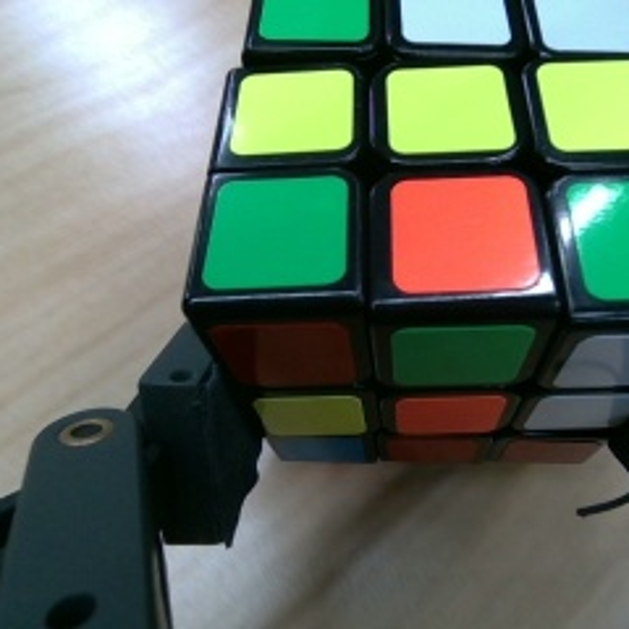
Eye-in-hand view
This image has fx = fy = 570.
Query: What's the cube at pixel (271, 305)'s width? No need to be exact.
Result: About 2 centimeters
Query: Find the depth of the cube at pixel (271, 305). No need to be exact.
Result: About 6 centimeters
